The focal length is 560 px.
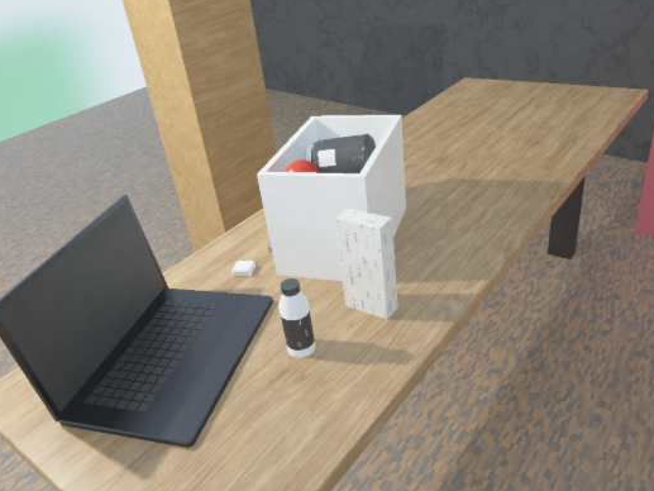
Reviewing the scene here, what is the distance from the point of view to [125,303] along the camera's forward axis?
0.99 m

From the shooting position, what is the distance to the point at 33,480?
171.3 cm

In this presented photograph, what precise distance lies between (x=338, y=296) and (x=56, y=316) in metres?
0.48

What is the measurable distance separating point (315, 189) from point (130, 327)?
0.41 m

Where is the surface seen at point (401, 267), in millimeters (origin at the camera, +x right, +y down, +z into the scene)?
(144, 43, 1098)

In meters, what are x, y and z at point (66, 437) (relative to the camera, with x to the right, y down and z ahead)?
(-0.387, 0.284, 0.822)

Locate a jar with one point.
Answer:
(340, 153)

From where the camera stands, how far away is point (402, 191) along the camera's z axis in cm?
125.3

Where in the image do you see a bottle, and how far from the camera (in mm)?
[296, 319], 873 mm

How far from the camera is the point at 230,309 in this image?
1.03 metres

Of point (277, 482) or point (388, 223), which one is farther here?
point (388, 223)

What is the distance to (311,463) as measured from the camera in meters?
0.74

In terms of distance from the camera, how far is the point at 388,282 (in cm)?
94.3

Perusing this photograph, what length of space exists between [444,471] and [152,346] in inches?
39.43

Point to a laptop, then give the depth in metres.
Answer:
(124,335), 0.983 metres

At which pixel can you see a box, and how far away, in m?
(367,262), 0.928 m

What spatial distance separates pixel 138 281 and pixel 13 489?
3.719 feet

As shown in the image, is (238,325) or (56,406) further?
(238,325)

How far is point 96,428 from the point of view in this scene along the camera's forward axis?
2.682ft

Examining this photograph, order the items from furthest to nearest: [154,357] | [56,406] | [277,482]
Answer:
[154,357] > [56,406] > [277,482]

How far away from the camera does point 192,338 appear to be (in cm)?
96.5
